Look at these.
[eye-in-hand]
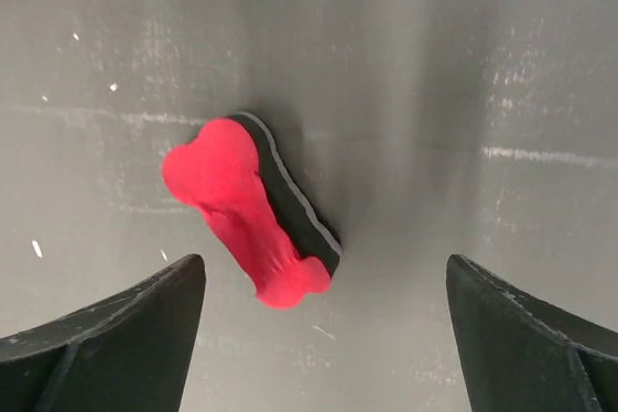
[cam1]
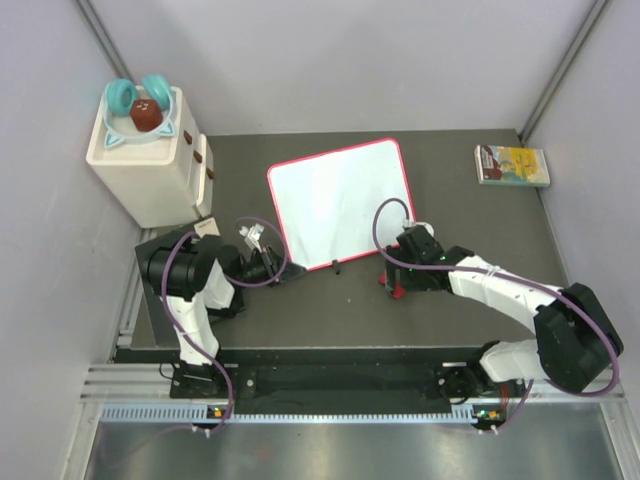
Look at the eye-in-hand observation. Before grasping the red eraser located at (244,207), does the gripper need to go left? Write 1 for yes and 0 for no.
1
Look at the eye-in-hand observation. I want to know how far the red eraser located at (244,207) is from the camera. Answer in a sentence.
The red eraser located at (244,207) lies at roughly 0.151 m from the camera.
